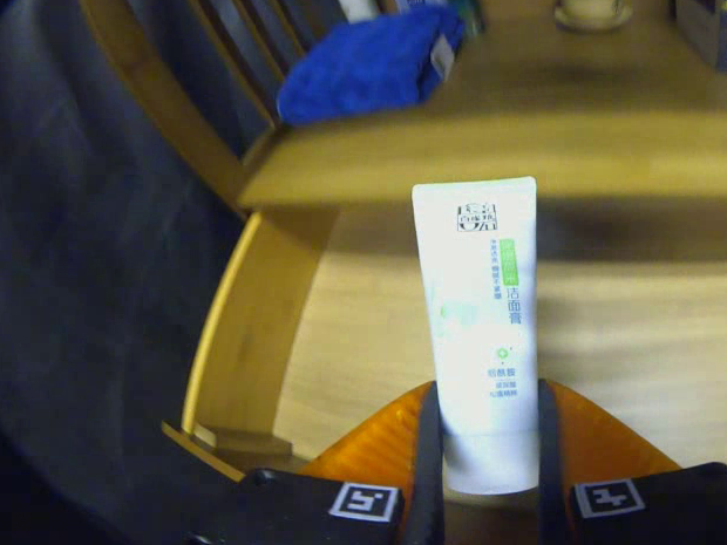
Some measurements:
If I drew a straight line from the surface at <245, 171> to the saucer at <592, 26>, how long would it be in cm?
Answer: 41.4
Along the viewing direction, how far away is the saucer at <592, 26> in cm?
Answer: 27.7
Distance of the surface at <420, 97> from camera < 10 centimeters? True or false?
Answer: false
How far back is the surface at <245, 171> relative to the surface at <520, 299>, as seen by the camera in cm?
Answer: 25.7
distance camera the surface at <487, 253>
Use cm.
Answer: 11.8
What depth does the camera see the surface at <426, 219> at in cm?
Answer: 12.5
